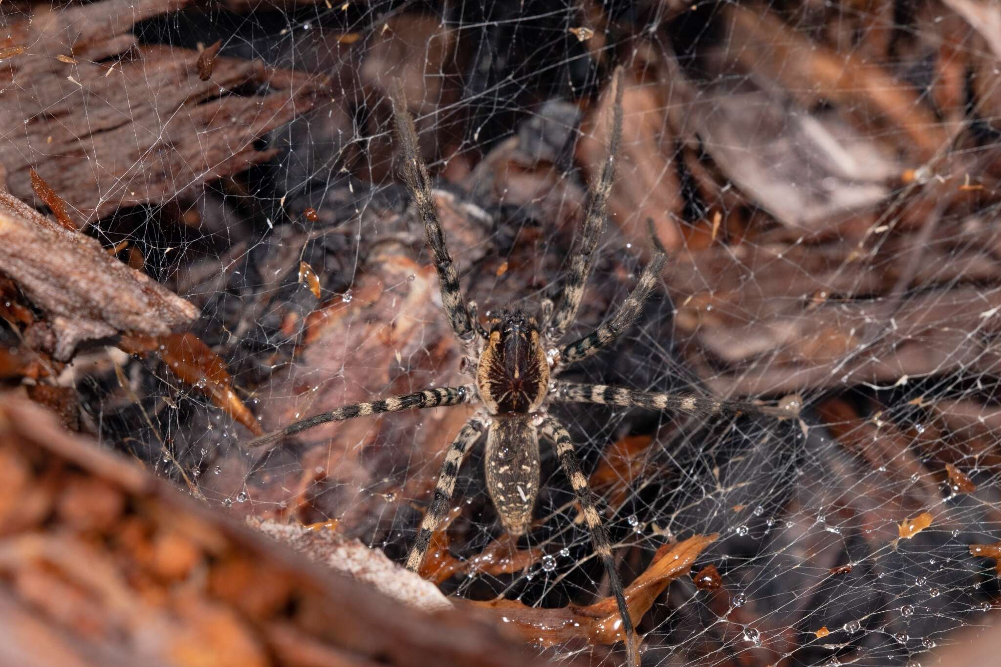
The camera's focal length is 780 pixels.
**What is the distance between the camera and the orange leaf fragment located at (605,608)?**
It's about 4.5 cm away.

